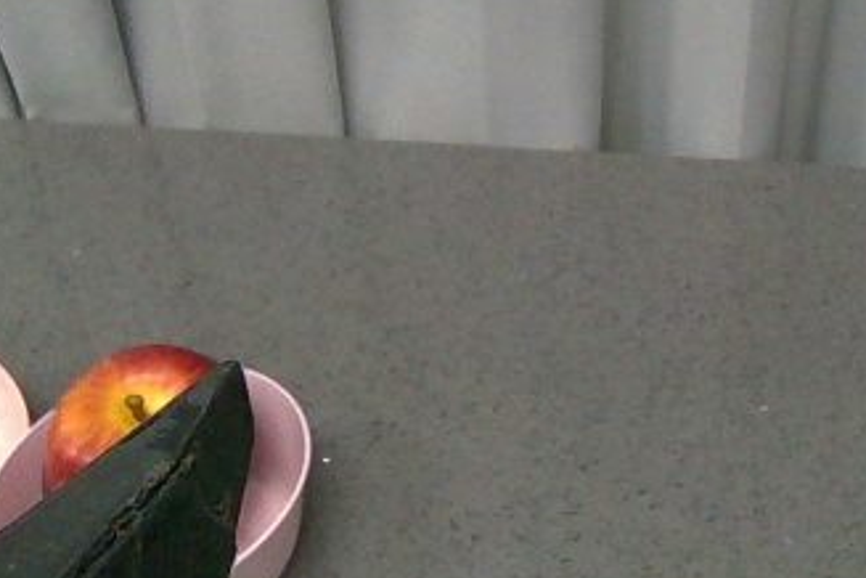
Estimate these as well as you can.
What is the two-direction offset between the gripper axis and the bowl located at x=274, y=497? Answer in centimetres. Left by 13.0 cm, down by 25.8 cm
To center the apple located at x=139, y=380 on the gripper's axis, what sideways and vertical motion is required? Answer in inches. Left by 6.6 in, down by 7.6 in
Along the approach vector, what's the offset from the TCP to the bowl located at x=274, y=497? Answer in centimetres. 21.7 cm
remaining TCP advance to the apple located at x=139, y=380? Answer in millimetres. 213 mm
